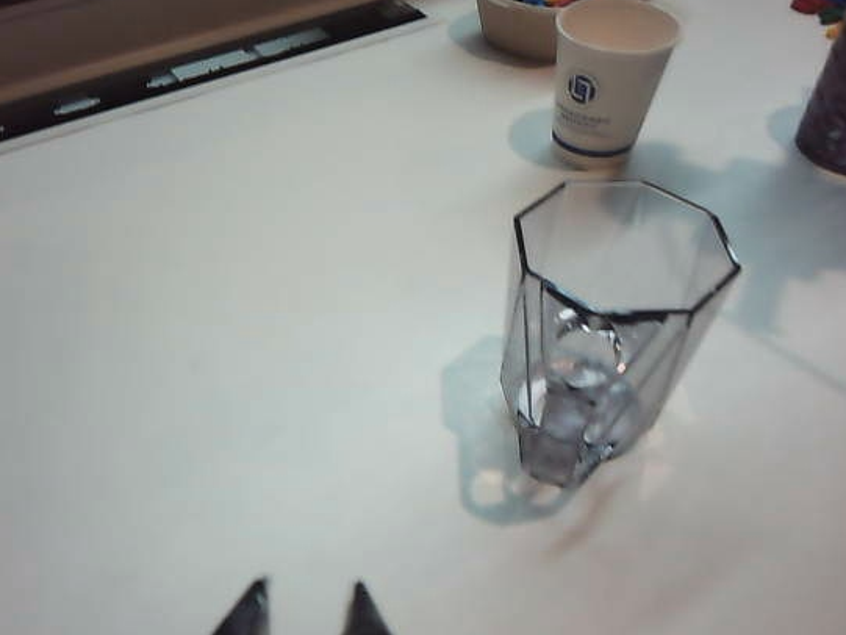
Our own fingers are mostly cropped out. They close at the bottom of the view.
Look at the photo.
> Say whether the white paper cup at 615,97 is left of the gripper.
No.
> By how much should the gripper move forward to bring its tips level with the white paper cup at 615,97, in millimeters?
About 369 millimeters, forward only.
